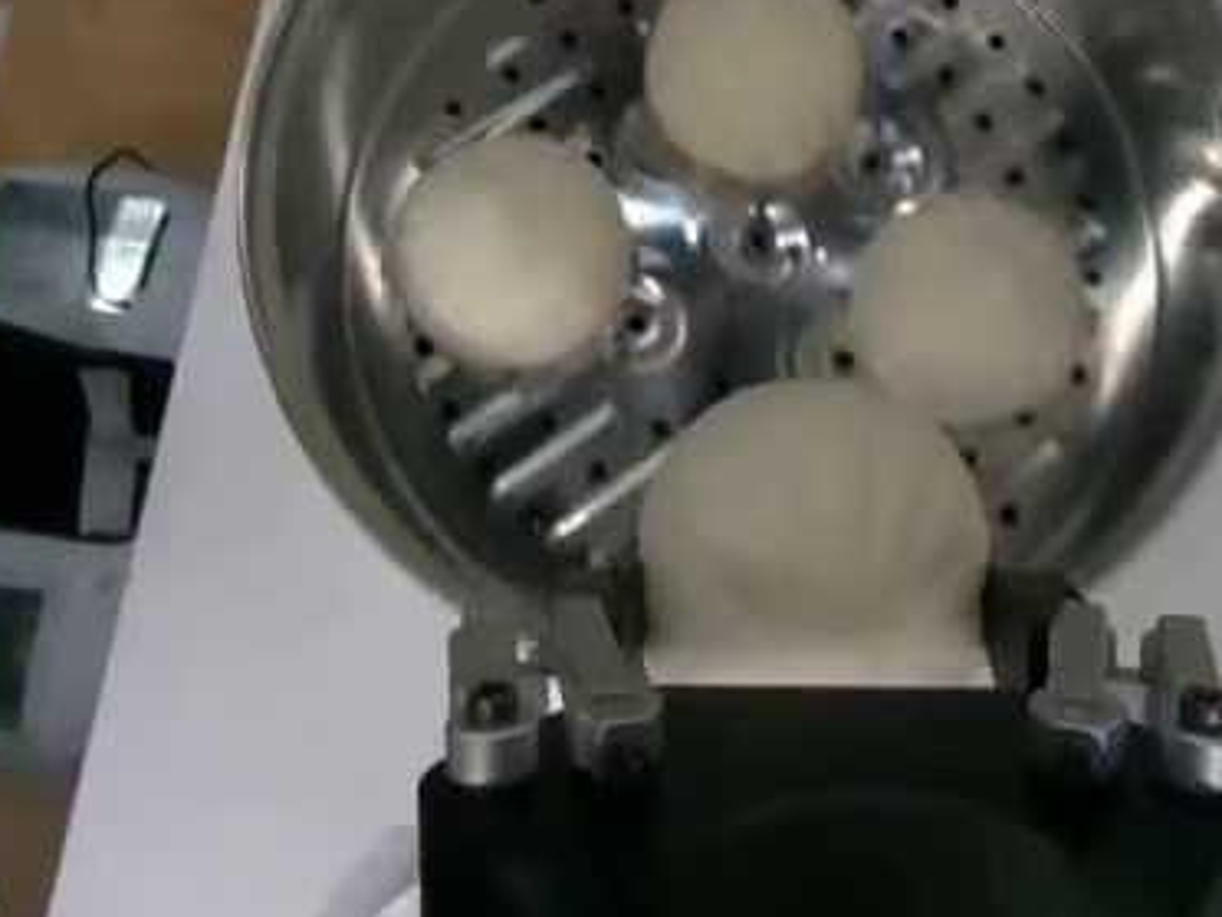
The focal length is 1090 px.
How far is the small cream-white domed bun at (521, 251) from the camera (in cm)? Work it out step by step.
True span ≈ 7.2 cm
Edges: (395, 251), (629, 251)
Span in the image = 629 - 395 = 234 px
Distance = focal length * true span / span in the image = 1090 * 7.2 / 234 = 33.5 cm
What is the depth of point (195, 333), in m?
0.518
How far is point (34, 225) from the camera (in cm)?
111.3
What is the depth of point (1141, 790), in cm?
14.8
